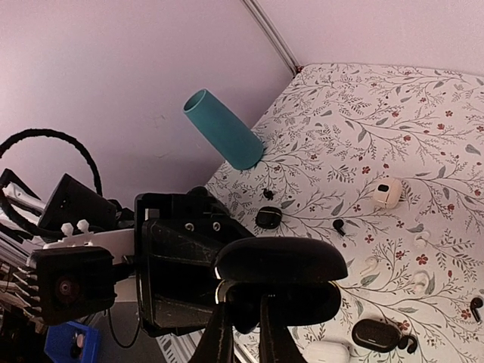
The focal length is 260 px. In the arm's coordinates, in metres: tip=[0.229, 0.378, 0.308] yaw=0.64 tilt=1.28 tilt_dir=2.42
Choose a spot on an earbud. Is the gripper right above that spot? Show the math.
Earbud: pixel (404, 342)
Where the gripper would land: (371, 344)
Error right in the image ≈ 0.042 m
Error up in the image ≈ -0.010 m
Image right, in the arm's axes = (cos(yaw), sin(yaw)) = (cos(0.64), sin(0.64)) = (0.802, 0.597)
Image up, in the arm's axes = (-sin(yaw), cos(yaw)) = (-0.597, 0.802)
Move = error right × image right + error up × image up = 0.042 × (0.802, 0.597) + (-0.010) × (-0.597, 0.802) = (0.040, 0.017) m
New position = tip + move = (0.229, 0.378) + (0.040, 0.017) = (0.269, 0.395) m
Distance to move = √(0.040² + 0.017²) = 0.043 m
Lined up (within 0.02 m)? 0.043 ≥ 0.02, so no
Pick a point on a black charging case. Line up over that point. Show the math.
Black charging case: pixel (375, 336)
Where the gripper would land: (371, 344)
Error right in the image ≈ 0.007 m
Error up in the image ≈ 0.008 m
Image right, in the arm's axes = (cos(yaw), sin(yaw)) = (cos(0.64), sin(0.64)) = (0.802, 0.597)
Image up, in the arm's axes = (-sin(yaw), cos(yaw)) = (-0.597, 0.802)
Move = error right × image right + error up × image up = 0.007 × (0.802, 0.597) + 0.008 × (-0.597, 0.802) = (0.001, 0.011) m
New position = tip + move = (0.229, 0.378) + (0.001, 0.011) = (0.230, 0.389) m
Distance to move = √(0.001² + 0.011²) = 0.011 m
Lined up before moving (within 0.02 m)? 0.011 < 0.02, so yes
